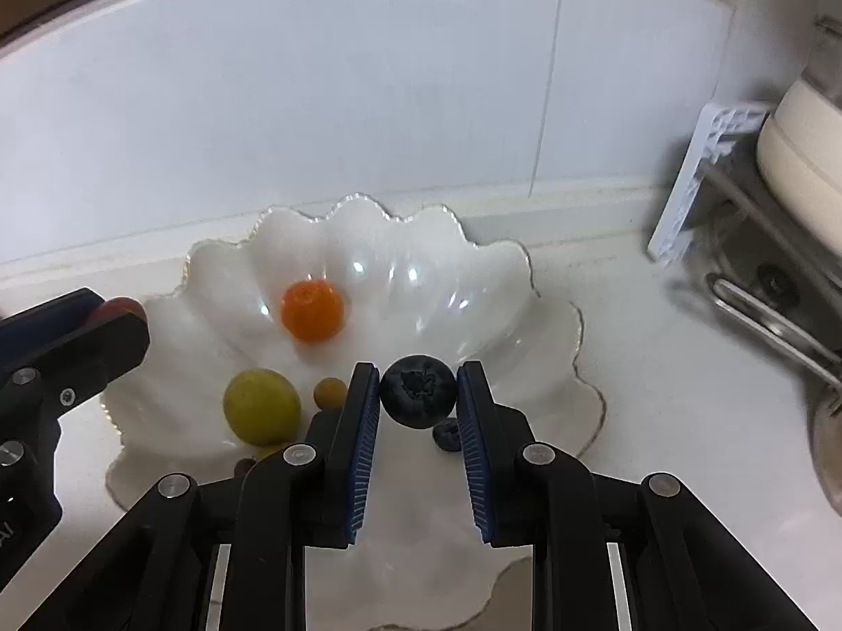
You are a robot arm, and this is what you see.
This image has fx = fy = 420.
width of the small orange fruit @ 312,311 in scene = 4.8 centimetres
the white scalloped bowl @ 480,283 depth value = 28.8 centimetres
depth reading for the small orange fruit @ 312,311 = 28.4 centimetres
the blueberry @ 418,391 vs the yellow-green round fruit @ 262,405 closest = The blueberry
